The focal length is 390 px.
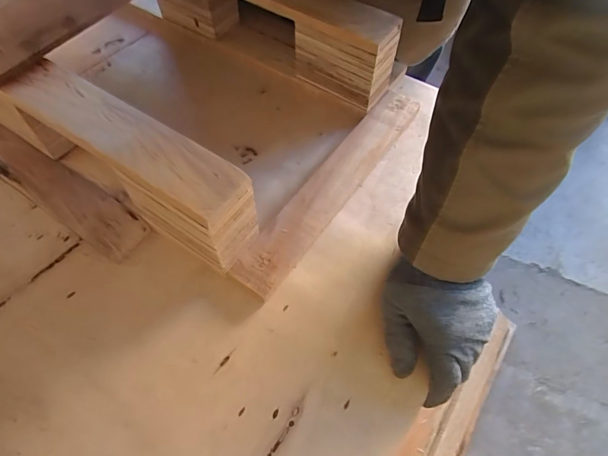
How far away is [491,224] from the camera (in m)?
0.334

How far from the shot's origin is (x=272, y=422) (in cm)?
35.0

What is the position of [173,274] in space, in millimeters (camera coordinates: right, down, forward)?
(-139, 50, 422)

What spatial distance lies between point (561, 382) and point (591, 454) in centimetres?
14.9

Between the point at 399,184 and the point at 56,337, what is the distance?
40.8 centimetres

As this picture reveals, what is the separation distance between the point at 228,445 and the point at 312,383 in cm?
8.8

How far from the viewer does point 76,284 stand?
415 mm

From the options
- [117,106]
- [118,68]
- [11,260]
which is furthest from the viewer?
[118,68]

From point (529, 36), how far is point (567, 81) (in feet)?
0.127

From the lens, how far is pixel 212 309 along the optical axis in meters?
0.404

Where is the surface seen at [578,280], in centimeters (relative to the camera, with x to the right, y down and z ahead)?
(75.2, 14.4, 108.1)

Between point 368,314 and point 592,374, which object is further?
point 592,374

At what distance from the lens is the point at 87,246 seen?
1.436 ft

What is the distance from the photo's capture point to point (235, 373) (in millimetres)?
372

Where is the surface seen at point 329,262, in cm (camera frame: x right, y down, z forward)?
(2.8, 3.7, 43.0)

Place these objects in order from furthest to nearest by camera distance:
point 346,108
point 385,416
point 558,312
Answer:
point 558,312
point 346,108
point 385,416

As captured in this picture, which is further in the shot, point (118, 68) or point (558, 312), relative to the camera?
point (558, 312)

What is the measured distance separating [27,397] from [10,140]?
317mm

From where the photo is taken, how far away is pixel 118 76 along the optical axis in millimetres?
589

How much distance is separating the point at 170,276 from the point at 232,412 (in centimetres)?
15.4

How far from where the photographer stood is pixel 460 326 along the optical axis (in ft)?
1.136

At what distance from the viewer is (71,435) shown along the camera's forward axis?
0.341 meters
